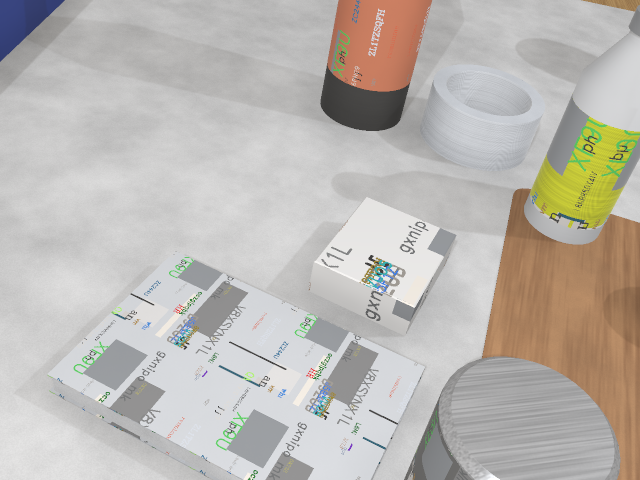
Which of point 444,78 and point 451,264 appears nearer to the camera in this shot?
point 451,264

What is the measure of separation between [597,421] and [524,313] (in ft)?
0.681

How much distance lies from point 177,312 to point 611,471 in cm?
25.3

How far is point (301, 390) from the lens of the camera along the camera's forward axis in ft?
1.334

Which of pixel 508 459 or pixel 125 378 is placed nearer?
pixel 508 459

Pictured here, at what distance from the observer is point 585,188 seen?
53.7 centimetres

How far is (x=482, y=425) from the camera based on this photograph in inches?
11.34

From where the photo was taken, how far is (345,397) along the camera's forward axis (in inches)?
16.06

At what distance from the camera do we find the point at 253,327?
17.16 inches

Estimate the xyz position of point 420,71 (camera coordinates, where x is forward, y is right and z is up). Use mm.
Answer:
(754, 103, 173)

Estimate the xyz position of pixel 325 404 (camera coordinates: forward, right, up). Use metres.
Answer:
(0.402, 0.003, -0.090)

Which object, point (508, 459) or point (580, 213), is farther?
point (580, 213)

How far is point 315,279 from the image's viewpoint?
47.8 centimetres

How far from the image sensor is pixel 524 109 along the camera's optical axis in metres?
0.654

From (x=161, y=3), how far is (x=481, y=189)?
1.323ft

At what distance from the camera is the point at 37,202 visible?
1.677ft

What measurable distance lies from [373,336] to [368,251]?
2.23 inches
